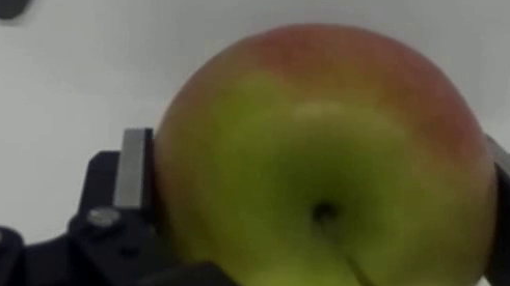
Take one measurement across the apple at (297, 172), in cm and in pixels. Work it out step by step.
Physical size: about 6.6 cm
Edge pixels: (154, 160), (494, 189)
Size in the image = sqrt((494 - 154)^2 + (189 - 160)^2) = 341 px
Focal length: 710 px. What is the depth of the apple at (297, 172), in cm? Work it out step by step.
Distance from the camera = focal length * physical size / size in the image = 710 * 6.6 / 341 = 13.7 cm
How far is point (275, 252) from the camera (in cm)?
13.1
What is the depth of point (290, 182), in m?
0.132
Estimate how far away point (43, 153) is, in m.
0.192
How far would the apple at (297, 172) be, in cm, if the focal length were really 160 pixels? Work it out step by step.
Distance from the camera = focal length * physical size / size in the image = 160 * 6.6 / 341 = 3.1 cm
